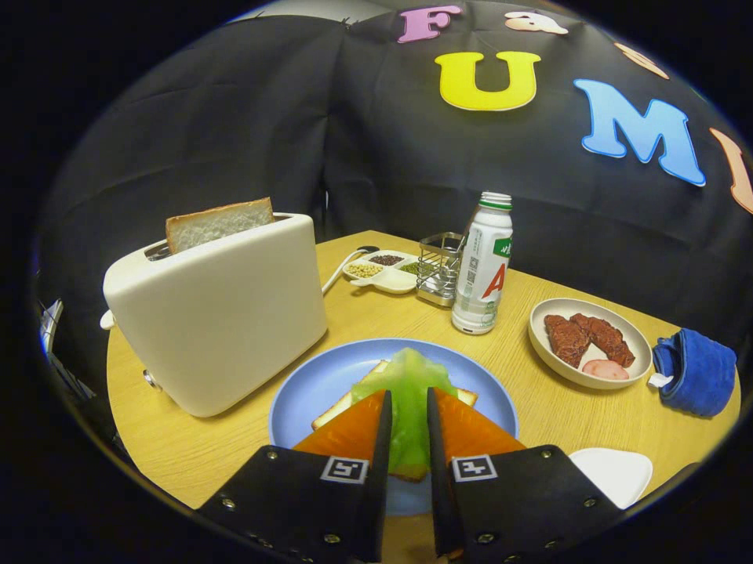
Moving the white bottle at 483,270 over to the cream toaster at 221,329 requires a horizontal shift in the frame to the left.
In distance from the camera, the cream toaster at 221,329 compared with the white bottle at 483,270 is closer.
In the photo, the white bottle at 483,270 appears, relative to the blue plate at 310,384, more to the right.
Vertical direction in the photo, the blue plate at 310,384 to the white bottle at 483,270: up.
